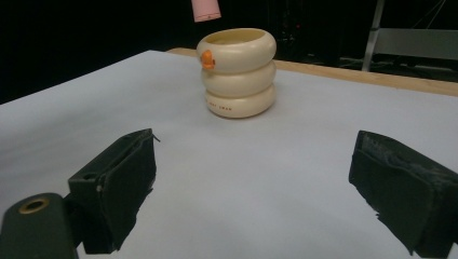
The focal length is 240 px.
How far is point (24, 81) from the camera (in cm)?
66.6
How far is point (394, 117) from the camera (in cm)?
28.3
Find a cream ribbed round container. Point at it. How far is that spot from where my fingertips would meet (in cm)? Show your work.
Where the fingertips would meet: pixel (247, 143), depth ≈ 11.2 cm
Cream ribbed round container: pixel (236, 51), depth ≈ 26.6 cm
Forward = object depth - fingertip depth = 26.6 - 11.2 = 15.4 cm
Right of the fingertips ≈ 0.0 cm
Down from the fingertips ≈ -9.5 cm
Straight-line distance = sqrt(forward^2 + right^2 + down^2) = sqrt(15.4^2 + 0.0^2 + (-9.5)^2) = 18.1 cm
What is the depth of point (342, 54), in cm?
171.8
